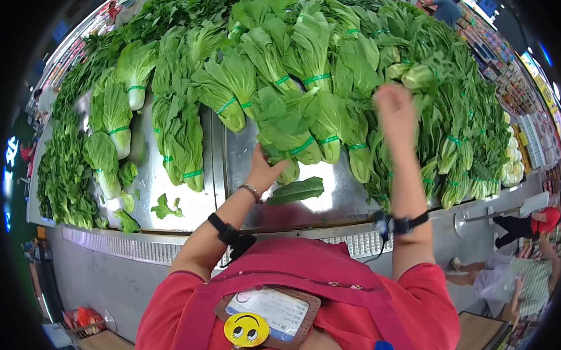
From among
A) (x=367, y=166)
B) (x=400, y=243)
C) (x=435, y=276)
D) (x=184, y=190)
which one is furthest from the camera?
(x=184, y=190)

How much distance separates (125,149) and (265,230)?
57.9 centimetres

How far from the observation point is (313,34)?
1.274 feet

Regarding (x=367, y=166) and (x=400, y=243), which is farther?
(x=367, y=166)

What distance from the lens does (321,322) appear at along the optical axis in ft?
0.489

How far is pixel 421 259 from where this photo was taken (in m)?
0.259

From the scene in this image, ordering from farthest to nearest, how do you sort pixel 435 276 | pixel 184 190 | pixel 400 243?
1. pixel 184 190
2. pixel 400 243
3. pixel 435 276

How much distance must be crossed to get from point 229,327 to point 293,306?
71 millimetres

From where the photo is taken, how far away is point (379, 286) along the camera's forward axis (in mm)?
187

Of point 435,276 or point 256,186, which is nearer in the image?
point 435,276

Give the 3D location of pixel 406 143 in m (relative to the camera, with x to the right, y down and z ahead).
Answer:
(0.211, -0.058, 0.262)

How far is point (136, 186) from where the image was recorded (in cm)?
54.2

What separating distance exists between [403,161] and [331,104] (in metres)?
0.233

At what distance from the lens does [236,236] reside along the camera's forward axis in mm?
363

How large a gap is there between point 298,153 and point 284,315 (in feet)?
1.164

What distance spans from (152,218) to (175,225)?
0.364 feet

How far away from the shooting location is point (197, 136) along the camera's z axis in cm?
44.3

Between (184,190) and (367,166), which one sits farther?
(184,190)

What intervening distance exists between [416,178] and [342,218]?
1.013 ft

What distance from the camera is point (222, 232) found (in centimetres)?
34.6

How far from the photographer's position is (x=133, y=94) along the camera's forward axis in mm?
471

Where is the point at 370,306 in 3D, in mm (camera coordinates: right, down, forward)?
(103, 152, 159)

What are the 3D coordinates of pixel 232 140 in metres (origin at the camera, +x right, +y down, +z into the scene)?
(-0.146, -0.105, 0.546)
